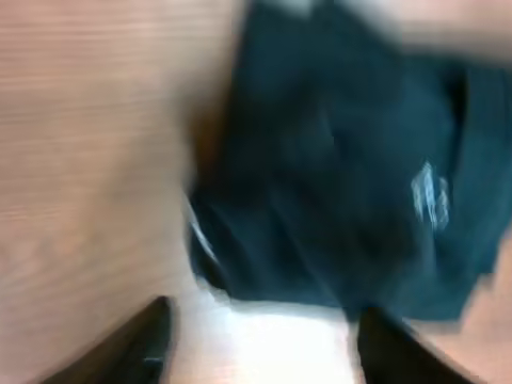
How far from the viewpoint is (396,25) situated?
0.17 m

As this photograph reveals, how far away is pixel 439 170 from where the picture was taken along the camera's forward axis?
0.565 feet

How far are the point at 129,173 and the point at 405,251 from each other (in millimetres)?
162

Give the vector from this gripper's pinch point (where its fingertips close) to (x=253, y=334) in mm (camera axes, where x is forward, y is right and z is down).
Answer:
(166, -4, 74)

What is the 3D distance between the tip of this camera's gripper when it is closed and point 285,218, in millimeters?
89

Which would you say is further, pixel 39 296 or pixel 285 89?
pixel 39 296

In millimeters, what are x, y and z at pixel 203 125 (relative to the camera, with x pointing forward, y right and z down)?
(196, -30, -37)

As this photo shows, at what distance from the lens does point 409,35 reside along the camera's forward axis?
0.18 metres

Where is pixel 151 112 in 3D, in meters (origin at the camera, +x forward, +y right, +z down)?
(0.193, -0.057, -0.044)

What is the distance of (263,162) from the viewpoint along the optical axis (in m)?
0.18

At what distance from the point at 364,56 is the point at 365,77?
0.038ft

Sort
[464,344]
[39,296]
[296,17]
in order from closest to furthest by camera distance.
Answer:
[296,17], [39,296], [464,344]

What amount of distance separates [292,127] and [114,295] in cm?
17.2

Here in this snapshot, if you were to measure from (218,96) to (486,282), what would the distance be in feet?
0.74

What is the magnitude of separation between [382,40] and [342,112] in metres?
0.04

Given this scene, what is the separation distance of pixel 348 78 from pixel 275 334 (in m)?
0.19

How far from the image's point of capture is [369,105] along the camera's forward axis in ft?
0.57

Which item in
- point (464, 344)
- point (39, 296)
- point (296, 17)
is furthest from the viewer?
point (464, 344)

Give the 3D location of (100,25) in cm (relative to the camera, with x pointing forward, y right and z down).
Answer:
(17.6, -7.8, -8.4)

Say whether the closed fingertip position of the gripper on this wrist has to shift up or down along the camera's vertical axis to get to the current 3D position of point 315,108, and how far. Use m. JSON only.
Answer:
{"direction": "up", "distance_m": 0.077}

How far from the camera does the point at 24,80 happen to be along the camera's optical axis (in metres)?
0.19

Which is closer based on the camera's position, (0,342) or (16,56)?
(16,56)

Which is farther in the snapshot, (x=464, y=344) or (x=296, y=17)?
(x=464, y=344)

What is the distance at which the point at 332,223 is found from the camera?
7.06 inches

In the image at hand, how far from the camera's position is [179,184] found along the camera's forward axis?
21.1 cm

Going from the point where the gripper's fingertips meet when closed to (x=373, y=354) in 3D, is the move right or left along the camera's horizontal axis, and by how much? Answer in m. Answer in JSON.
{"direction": "right", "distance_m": 0.026}

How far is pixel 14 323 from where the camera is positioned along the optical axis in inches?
10.05
